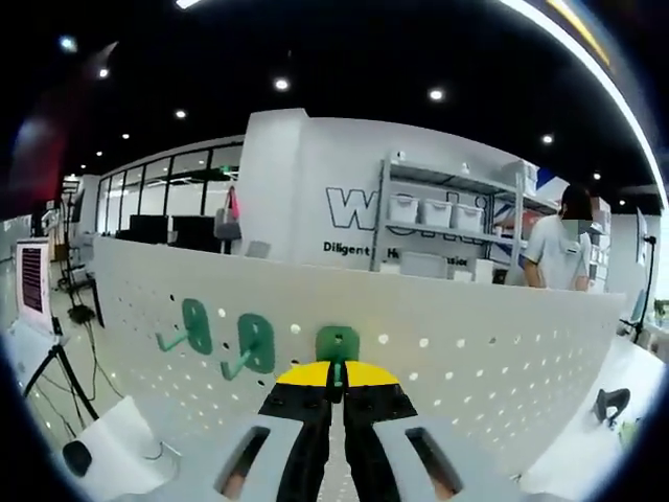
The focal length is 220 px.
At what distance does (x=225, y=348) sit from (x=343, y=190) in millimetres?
2495

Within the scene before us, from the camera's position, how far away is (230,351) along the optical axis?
0.13 meters

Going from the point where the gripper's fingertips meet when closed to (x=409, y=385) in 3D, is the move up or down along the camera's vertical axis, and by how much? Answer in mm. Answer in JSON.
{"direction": "down", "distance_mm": 27}

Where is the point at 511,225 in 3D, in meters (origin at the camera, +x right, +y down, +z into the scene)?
(2.184, -0.423, 2.128)

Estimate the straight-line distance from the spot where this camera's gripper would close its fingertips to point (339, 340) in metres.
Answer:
0.02

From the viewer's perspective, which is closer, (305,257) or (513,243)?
(513,243)

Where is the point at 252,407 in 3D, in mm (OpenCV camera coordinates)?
(-68, 119, 138)

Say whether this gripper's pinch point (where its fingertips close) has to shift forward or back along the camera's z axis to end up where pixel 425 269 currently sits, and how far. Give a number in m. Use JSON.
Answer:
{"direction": "forward", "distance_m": 1.798}

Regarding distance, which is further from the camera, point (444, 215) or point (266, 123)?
point (266, 123)

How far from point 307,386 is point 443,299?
3.30 inches

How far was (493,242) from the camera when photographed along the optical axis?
7.502ft

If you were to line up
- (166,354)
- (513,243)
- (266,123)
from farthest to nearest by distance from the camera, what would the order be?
1. (266,123)
2. (513,243)
3. (166,354)

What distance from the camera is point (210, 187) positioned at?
3.08 meters

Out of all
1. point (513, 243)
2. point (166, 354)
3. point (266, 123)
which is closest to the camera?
point (166, 354)

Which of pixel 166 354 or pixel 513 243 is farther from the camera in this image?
pixel 513 243

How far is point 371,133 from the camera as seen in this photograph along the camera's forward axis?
234.7 centimetres

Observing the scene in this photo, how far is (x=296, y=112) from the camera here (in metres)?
2.17

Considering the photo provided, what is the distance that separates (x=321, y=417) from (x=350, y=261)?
252.1cm

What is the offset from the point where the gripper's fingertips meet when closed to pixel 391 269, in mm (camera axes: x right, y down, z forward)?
(493, 42, 1916)

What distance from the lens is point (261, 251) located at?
2062 millimetres

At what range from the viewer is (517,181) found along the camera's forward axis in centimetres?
165.3

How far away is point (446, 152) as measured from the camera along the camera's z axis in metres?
2.28

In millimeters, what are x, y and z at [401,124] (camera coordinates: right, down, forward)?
(790, -1656, 2290)

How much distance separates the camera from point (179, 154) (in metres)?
3.06

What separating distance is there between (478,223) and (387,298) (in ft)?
7.04

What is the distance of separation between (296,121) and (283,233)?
133.5 cm

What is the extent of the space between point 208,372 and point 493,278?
287.4cm
